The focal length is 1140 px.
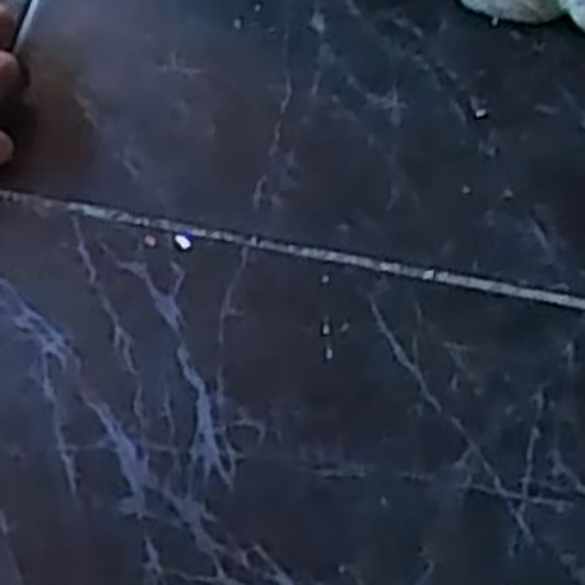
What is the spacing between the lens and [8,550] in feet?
1.276

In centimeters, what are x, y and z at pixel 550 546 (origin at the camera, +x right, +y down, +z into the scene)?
(8.6, 8.4, 39.4)

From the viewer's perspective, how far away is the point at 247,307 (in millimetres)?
431

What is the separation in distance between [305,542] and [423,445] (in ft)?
0.178

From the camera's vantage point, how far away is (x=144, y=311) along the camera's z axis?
429 mm

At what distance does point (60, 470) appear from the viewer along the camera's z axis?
0.403 meters

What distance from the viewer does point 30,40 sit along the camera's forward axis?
48.7 cm

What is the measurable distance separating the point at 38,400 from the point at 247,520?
3.42 inches

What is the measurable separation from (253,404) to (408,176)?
0.370 feet

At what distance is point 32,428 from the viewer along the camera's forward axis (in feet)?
1.339

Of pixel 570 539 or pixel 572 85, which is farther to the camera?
pixel 572 85

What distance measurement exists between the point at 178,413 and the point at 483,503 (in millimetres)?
110

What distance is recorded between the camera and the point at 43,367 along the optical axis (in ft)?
1.366

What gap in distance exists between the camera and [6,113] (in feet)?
1.483

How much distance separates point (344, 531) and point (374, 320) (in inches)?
3.12

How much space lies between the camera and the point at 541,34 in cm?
48.6

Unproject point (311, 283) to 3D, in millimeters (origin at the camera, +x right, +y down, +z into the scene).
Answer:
(7, -4, 438)

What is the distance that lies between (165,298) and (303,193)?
0.070 meters

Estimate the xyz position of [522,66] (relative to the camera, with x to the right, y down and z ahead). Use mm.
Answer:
(97, -95, 482)

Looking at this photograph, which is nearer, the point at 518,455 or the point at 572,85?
the point at 518,455
